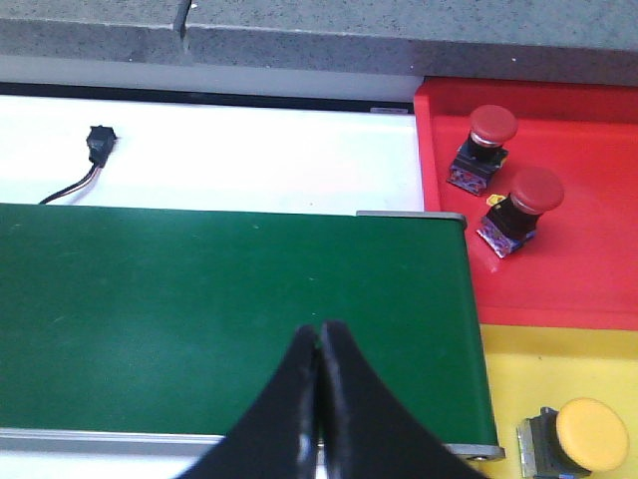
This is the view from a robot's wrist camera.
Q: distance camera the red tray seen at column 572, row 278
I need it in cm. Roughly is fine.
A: 40 cm
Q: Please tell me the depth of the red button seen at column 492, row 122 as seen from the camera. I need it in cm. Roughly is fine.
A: 39 cm
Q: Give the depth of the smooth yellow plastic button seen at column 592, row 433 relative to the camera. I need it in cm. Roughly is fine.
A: 27 cm
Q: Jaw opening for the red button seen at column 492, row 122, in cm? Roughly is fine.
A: 3 cm
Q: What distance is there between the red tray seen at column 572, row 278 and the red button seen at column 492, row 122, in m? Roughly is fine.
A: 0.14 m
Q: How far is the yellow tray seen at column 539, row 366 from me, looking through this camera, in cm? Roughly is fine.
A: 36 cm
